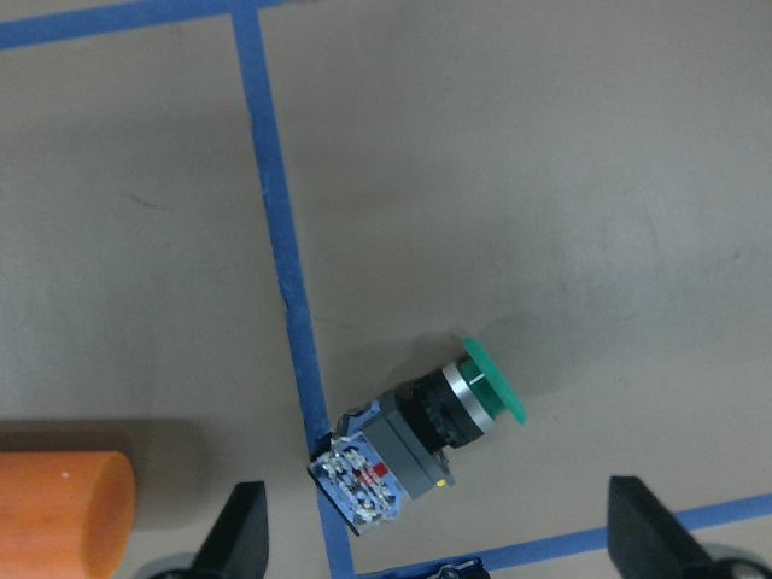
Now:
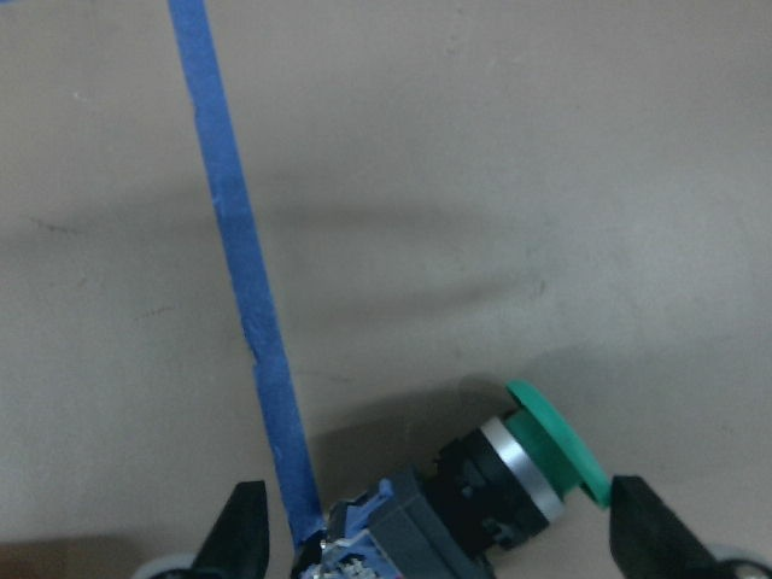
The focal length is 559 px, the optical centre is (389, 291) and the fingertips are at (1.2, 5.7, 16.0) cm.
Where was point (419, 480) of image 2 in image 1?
[398, 402]
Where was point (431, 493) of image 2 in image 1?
[405, 411]
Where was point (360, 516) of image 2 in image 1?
[357, 423]
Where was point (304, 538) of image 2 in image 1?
[319, 437]
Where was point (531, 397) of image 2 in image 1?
[476, 351]
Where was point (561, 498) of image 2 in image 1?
[492, 418]
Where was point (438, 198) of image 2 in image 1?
[426, 201]
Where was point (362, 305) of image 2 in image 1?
[365, 275]
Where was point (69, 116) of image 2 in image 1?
[159, 122]
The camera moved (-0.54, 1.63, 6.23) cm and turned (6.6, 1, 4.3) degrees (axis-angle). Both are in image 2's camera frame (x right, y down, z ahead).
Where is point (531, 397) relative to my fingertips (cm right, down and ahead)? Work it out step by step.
Same point in image 1: (476, 351)
Lens distortion: small
Without the rotation = (476, 351) rotated by (-6.6, -1, -4.3) degrees = (474, 410)
Disparity in x = 474 - 531 = -57 px
Pixels from centre = 474 - 389 = 85 px
Depth = (focal length × move right - pixels from centre × move ahead) / disparity = (559 × (-0.54) - 85 × 6.23) / (-57) = (-301.86 - 529.55) / (-57) = -831.41 / (-57) = 14.6 cm
Right of the camera = (x - centre x) × depth / focal length = (531 - 389) × 14.6 / 559 = 3.7 cm
Down from the camera = (y - centre y) × depth / focal length = (397 - 291) × 14.6 / 559 = 2.8 cm
From the fingertips = (right, down, depth) - fingertips = (3.7, 2.8, 14.6) - (1.2, 5.7, 16.0) = (2.5, -2.9, -1.4) cm
Between the fingers? no
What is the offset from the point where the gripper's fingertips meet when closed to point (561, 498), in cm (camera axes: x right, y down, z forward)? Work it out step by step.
Same point in image 1: (492, 418)
Lens distortion: small
Without the rotation = (492, 418) rotated by (-6.6, -1, -4.3) degrees = (497, 479)
Disparity in x = 497 - 561 = -64 px
Pixels from centre = 497 - 389 = 108 px
Depth = (focal length × move right - pixels from centre × move ahead) / disparity = (559 × (-0.54) - 108 × 6.23) / (-64) = (-301.86 - 672.84) / (-64) = -974.7 / (-64) = 15.2 cm
Right of the camera = (x - centre x) × depth / focal length = (561 - 389) × 15.2 / 559 = 4.7 cm
Down from the camera = (y - centre y) × depth / focal length = (498 - 291) × 15.2 / 559 = 5.6 cm
From the fingertips = (right, down, depth) - fingertips = (4.7, 5.6, 15.2) - (1.2, 5.7, 16.0) = (3.5, -0.1, -0.8) cm
Between the fingers? maybe
